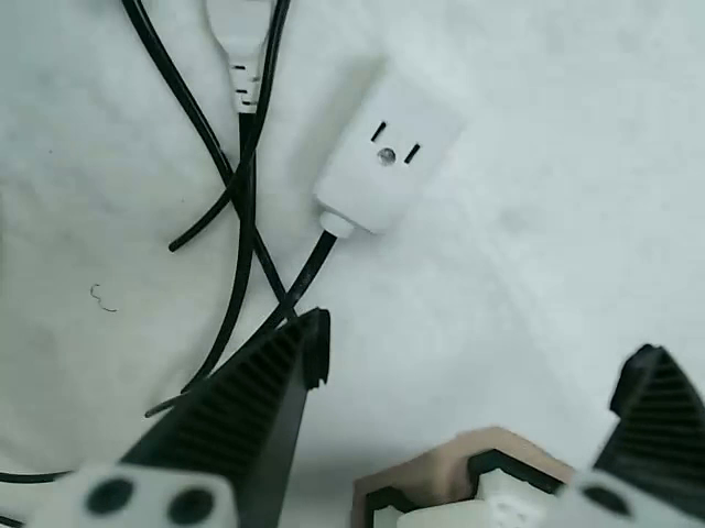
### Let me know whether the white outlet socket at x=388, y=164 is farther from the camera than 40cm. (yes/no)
No.

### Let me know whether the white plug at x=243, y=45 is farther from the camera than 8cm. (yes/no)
Yes.

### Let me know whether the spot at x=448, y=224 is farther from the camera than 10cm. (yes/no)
Yes.

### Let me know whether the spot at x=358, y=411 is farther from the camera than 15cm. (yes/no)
Yes.

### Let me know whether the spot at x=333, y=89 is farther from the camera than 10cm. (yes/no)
Yes.

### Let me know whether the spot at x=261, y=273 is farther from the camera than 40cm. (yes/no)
No.

